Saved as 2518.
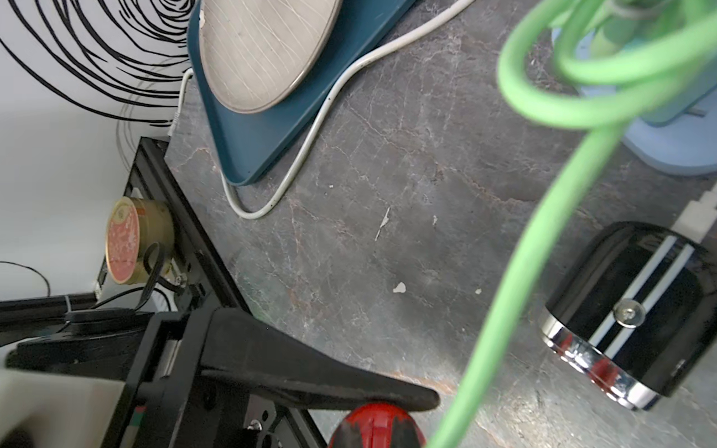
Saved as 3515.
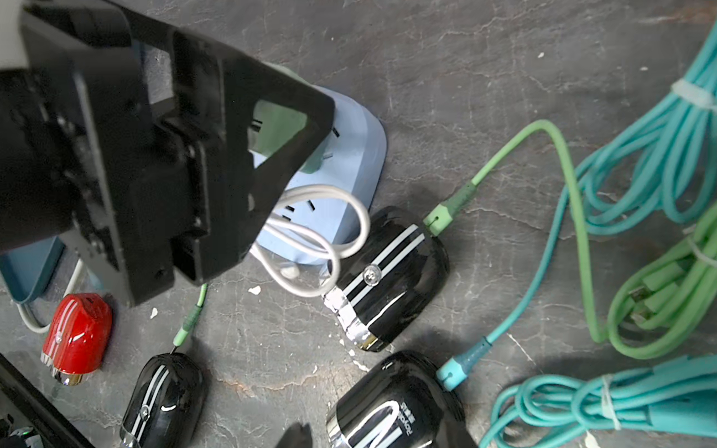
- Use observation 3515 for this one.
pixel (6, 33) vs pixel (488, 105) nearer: Pixel (6, 33).
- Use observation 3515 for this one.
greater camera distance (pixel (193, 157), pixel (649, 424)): Pixel (649, 424).
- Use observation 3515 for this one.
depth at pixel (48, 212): 10.3 centimeters.
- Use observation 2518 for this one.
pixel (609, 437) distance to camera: 17.5 centimeters.
